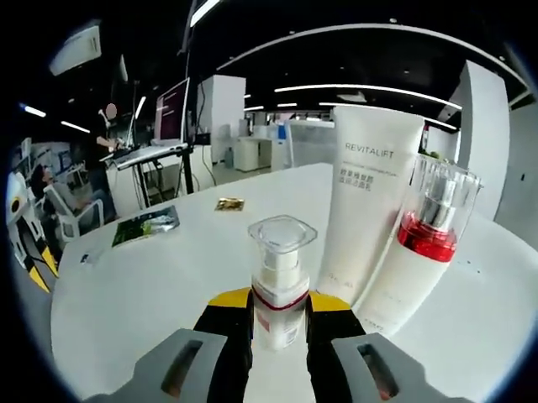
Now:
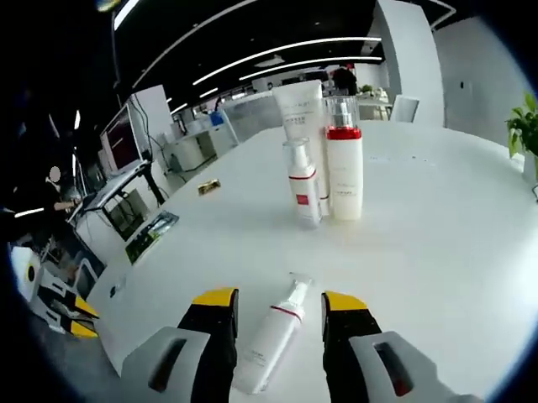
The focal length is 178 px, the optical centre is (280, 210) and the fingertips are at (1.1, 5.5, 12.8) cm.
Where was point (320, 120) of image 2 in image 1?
[399, 196]
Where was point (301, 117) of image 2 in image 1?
[367, 175]
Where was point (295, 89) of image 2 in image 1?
[375, 118]
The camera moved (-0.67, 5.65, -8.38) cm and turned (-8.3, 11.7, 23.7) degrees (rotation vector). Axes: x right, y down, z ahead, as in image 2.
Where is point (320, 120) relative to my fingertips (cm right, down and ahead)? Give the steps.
Same point in image 1: (399, 196)
Lens distortion: too large to triangulate
Depth by eye ≈ 17.4 cm
Right of the camera ≈ 4.5 cm
Down from the camera ≈ -9.9 cm
Offset = (right, down, depth) - fingertips = (4.5, -9.9, 17.4) - (1.1, 5.5, 12.8) = (3.4, -15.4, 4.6) cm
Would closing now pinch that exact spot? no
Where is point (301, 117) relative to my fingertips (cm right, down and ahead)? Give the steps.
Same point in image 1: (367, 175)
Lens distortion: small
Without the rotation = (367, 175) rotated by (8.3, -11.7, -23.7) degrees = (304, 126)
Disparity in y = 126 - 117 = 9 px, too small to triangulate
Depth by eye ≈ 17.8 cm
Right of the camera ≈ 2.4 cm
Down from the camera ≈ -10.4 cm
Offset = (right, down, depth) - fingertips = (2.4, -10.4, 17.8) - (1.1, 5.5, 12.8) = (1.3, -15.9, 5.0) cm
Would closing now pinch that exact spot? no
